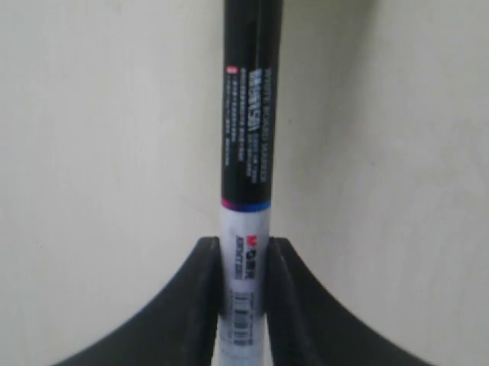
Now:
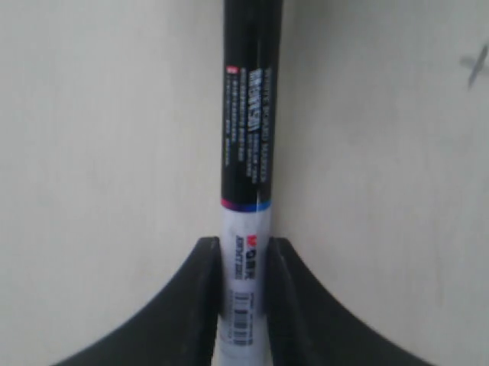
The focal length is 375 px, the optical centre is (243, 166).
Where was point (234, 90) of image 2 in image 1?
moved
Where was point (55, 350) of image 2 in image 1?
[128, 166]
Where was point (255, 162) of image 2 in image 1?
moved
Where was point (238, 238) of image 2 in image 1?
moved
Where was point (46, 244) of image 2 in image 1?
[123, 52]
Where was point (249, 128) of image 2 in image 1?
moved
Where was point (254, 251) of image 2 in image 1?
moved
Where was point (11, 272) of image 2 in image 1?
[88, 94]
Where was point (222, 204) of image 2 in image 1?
moved
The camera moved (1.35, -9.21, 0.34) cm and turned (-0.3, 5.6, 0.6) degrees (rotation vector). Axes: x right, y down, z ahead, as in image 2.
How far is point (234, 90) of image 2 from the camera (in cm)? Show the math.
Same point in image 1: it moved, so can't triangulate
Depth: about 8.9 cm
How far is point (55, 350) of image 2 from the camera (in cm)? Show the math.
Same point in image 1: (128, 166)
Lens distortion: small
Corrected for the turn = (128, 166) rotated by (0.3, -5.6, -0.6) degrees = (87, 165)
Parallax in y = 165 - 350 = -185 px
Pixels from centre = 165 - 166 = -1 px
Depth = (focal length * move down - pixels from centre * move ahead) / parallax = (375 * (-9.21) - (-1) * 0.34) / (-185) = (-3453.75 - (-0.34)) / (-185) = -3453.41 / (-185) = 18.7 cm
